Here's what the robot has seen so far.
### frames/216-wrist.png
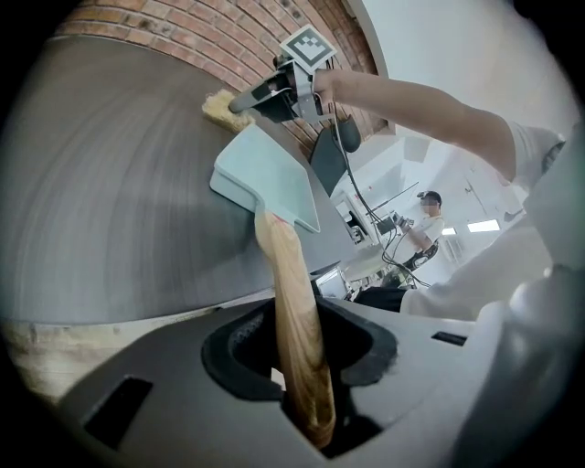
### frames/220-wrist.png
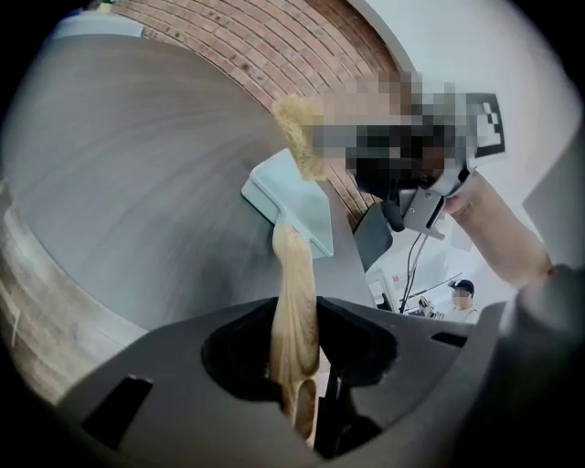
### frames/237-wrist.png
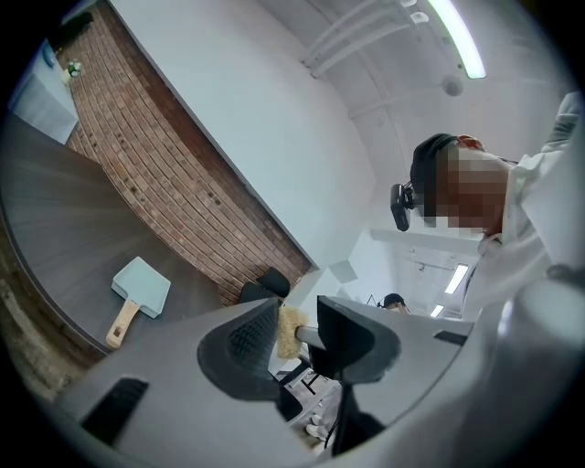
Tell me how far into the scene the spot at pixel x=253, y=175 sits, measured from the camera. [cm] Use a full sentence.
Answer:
Relative to the camera, the spot at pixel x=253, y=175 sits at a depth of 84.9 centimetres.
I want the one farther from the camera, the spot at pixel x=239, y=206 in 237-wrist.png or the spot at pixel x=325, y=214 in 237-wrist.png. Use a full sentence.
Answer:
Ranking the spot at pixel x=239, y=206 in 237-wrist.png and the spot at pixel x=325, y=214 in 237-wrist.png by depth, the farther comes out as the spot at pixel x=325, y=214 in 237-wrist.png.
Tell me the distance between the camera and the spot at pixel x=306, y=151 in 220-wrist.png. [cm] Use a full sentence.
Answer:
The distance from the camera to the spot at pixel x=306, y=151 in 220-wrist.png comes out to 13.3 centimetres.
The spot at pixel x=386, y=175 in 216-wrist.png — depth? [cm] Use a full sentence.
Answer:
The spot at pixel x=386, y=175 in 216-wrist.png is at a depth of 125.2 centimetres.
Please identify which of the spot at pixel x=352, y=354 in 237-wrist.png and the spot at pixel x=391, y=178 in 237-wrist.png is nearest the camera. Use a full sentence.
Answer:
In the depth comparison of the spot at pixel x=352, y=354 in 237-wrist.png and the spot at pixel x=391, y=178 in 237-wrist.png, the closer one is the spot at pixel x=352, y=354 in 237-wrist.png.
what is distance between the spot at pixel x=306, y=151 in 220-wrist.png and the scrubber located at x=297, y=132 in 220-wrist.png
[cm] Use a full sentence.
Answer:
Measured point to point, the spot at pixel x=306, y=151 in 220-wrist.png and the scrubber located at x=297, y=132 in 220-wrist.png are 2.2 centimetres apart.
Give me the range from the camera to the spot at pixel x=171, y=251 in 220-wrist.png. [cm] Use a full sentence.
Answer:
The depth of the spot at pixel x=171, y=251 in 220-wrist.png is 7.4 centimetres.
